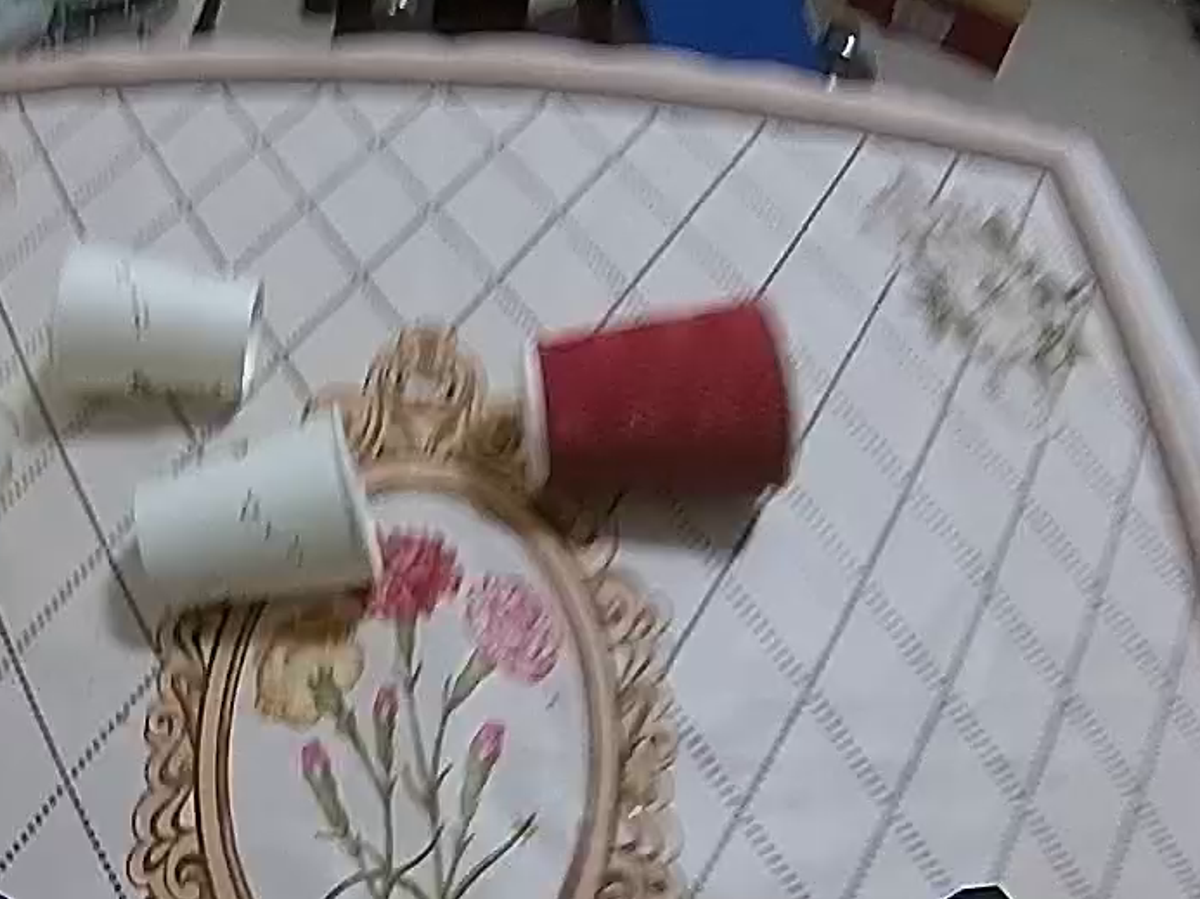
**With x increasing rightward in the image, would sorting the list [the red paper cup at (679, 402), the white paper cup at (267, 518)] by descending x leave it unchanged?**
yes

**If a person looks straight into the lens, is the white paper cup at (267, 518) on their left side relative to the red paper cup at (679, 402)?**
no

